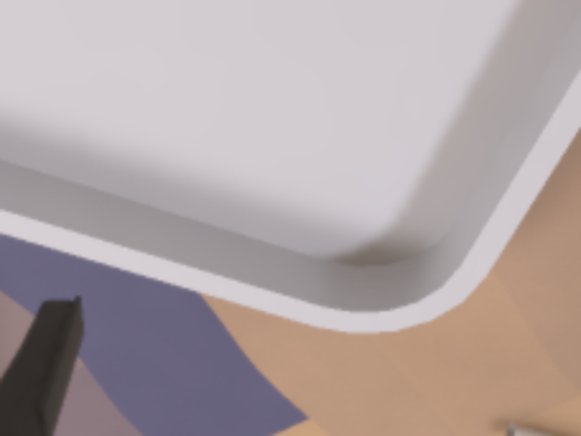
Looking at this photo, is the surface at x=207, y=21 or the surface at x=268, y=365 farther from where the picture was taken? Answer in a sentence.
Out of the surface at x=207, y=21 and the surface at x=268, y=365, the one further from the camera is the surface at x=268, y=365.

What's the depth of the surface at x=544, y=396 in this frame? (Unit: centimetres) Round it. Answer in a sentence.
The surface at x=544, y=396 is at a depth of 34 centimetres.

Estimate the real-world distance between the surface at x=322, y=427 and the surface at x=31, y=253. (Unit: centimetres) Round it. Answer in a sentence.
The estimated distance from the surface at x=31, y=253 to the surface at x=322, y=427 is 10 centimetres.

Compute the depth of the surface at x=31, y=253 in camera coordinates. (Unit: centimetres) Round it. Answer in a sentence.
The camera's distance to the surface at x=31, y=253 comes out to 32 centimetres.

Depth reading at the surface at x=322, y=427? (Unit: centimetres) Round it. Answer in a sentence.
The camera depth at the surface at x=322, y=427 is 36 centimetres.

how far is it the surface at x=268, y=365 to the surface at x=207, y=21
(Unit: centimetres) Round it. Answer in a sentence.
The distance from the surface at x=268, y=365 to the surface at x=207, y=21 is 11 centimetres.

